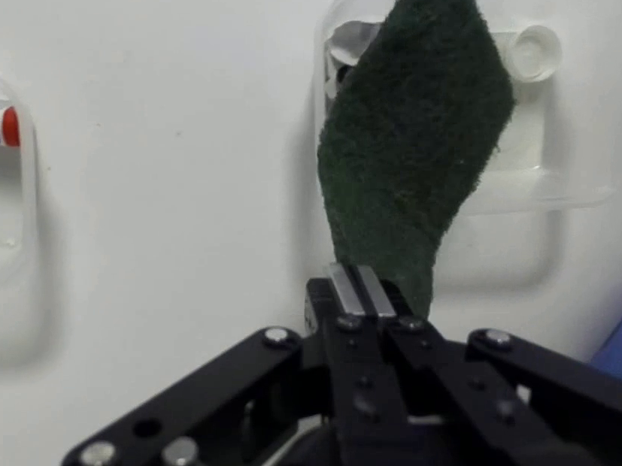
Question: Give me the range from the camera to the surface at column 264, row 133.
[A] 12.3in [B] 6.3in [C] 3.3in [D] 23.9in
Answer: [A] 12.3in

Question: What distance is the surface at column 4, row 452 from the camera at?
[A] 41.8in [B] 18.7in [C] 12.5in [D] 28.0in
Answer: [C] 12.5in

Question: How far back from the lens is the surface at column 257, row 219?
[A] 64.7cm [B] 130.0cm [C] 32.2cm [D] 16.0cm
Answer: [C] 32.2cm

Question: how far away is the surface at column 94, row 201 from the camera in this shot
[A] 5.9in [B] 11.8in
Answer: [B] 11.8in

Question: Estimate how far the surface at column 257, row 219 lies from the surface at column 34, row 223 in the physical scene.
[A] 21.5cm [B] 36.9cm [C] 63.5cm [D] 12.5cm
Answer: [D] 12.5cm

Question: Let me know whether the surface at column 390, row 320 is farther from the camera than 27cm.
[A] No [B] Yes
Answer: [A] No

